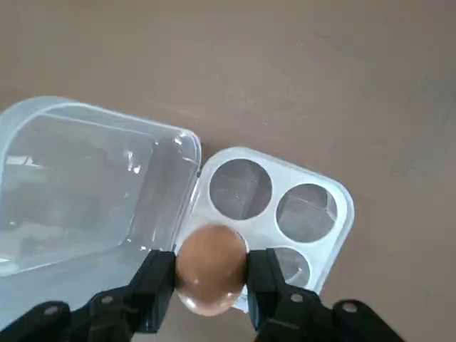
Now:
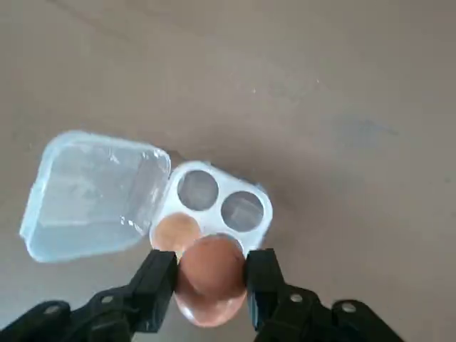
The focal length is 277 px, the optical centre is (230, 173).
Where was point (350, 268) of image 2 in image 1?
[436, 273]
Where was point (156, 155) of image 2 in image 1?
[178, 141]
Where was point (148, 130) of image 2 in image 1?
[155, 109]
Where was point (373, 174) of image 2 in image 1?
out of view
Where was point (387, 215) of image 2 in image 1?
out of view
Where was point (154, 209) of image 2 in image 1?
[178, 223]
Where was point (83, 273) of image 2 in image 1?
hidden
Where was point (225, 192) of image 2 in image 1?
[281, 188]
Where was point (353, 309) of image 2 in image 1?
on the gripper
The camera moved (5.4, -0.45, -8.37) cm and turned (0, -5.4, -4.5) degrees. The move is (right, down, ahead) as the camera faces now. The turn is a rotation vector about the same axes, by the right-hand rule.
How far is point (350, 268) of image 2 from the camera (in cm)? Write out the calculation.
Same point in image 1: (436, 273)
Lens distortion: small
With the camera's turn undone = (436, 273) rotated by (0, 5.4, 4.5) degrees = (470, 299)
Disparity in x = 470 - 350 = 120 px
Pixels from centre = 470 - 230 = 240 px
Depth = (focal length * move right - pixels from centre * move ahead) / disparity = (277 * 5.4 - 240 * (-8.37)) / 120 = (1495.8 - (-2008.8)) / 120 = 3504.6 / 120 = 29.2 cm
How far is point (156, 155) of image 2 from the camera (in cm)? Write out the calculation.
Same point in image 1: (178, 141)
Lens distortion: small
With the camera's turn undone = (178, 141) rotated by (0, 5.4, 4.5) degrees = (207, 138)
Disparity in x = 207 - 156 = 51 px
Pixels from centre = 207 - 230 = -23 px
Depth = (focal length * move right - pixels from centre * move ahead) / disparity = (277 * 5.4 - (-23) * (-8.37)) / 51 = (1495.8 - 192.51) / 51 = 1303.29 / 51 = 25.6 cm
